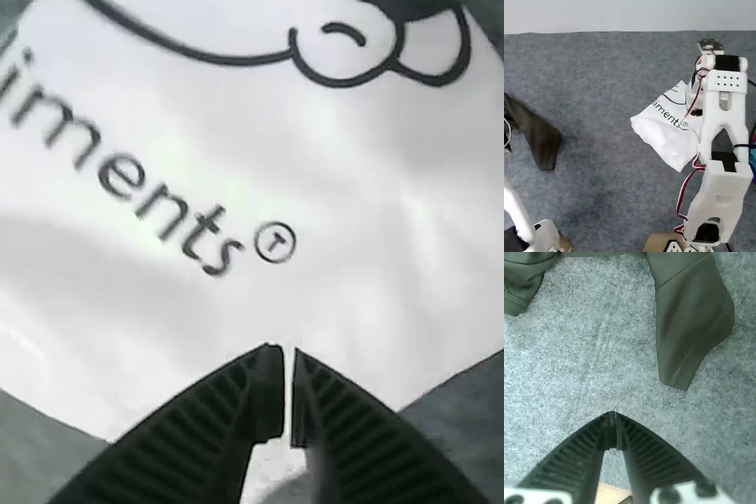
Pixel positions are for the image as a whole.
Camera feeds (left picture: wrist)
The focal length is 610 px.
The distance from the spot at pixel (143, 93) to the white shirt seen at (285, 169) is 0.044 m.
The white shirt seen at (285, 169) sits 0.174 m from the camera.
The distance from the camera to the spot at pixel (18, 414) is 0.225 m.
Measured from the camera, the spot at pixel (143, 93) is 0.175 m away.
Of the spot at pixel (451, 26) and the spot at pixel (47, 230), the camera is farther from the spot at pixel (47, 230).
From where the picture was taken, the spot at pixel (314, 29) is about 0.164 m away.
